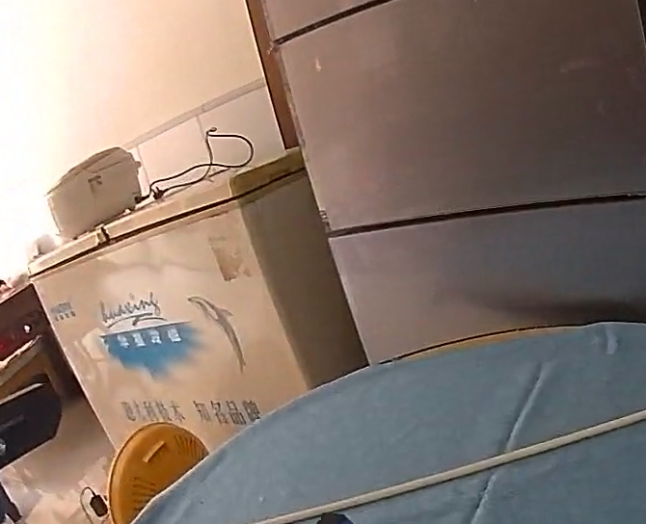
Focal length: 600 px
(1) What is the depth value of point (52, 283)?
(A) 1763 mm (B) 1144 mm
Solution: (A) 1763 mm
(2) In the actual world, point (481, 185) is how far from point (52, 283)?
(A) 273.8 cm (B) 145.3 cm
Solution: (B) 145.3 cm
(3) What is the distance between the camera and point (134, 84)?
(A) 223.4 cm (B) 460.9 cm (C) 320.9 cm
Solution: (A) 223.4 cm
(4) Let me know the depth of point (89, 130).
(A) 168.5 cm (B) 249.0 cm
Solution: (B) 249.0 cm
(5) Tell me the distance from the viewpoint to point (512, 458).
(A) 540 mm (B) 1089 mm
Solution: (A) 540 mm
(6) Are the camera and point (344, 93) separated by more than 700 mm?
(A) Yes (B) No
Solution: (A) Yes
